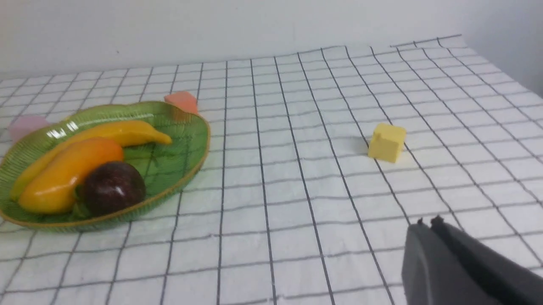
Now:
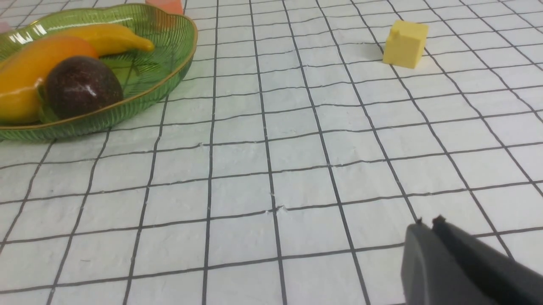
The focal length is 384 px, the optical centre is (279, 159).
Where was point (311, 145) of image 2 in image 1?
[306, 236]
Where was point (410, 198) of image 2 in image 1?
[390, 288]
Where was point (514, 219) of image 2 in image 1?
out of view
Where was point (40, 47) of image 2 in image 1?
[76, 149]
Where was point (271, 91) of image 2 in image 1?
[272, 183]
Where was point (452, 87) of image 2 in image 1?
[427, 182]
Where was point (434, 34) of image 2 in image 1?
[413, 130]
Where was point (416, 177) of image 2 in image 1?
[396, 269]
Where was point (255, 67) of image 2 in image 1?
[258, 159]
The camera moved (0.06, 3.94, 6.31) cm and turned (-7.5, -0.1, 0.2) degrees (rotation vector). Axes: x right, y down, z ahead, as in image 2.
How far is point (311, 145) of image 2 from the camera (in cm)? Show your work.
In image 1: (306, 236)
Lens distortion: small
Without the rotation = (306, 236) rotated by (7.5, 0.1, -0.2) degrees = (306, 185)
Shift in y = 185 − 145 = 40 px
Pixels from centre = 185 − 159 = 26 px
Depth = (focal length × move down − pixels from centre × move ahead) ÷ shift = (384 × 3.94 − 26 × 6.31) ÷ 40 = (1512.96 − 164.06) ÷ 40 = 1348.9 ÷ 40 = 33.7 cm
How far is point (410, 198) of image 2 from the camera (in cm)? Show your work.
In image 1: (390, 288)
Lens distortion: small
Without the rotation = (390, 288) rotated by (7.5, 0.1, -0.2) degrees = (387, 234)
Shift in y = 234 − 198 = 36 px
Pixels from centre = 234 − 159 = 75 px
Depth = (focal length × move down − pixels from centre × move ahead) ÷ shift = (384 × 3.94 − 75 × 6.31) ÷ 36 = (1512.96 − 473.25) ÷ 36 = 1039.71 ÷ 36 = 28.9 cm
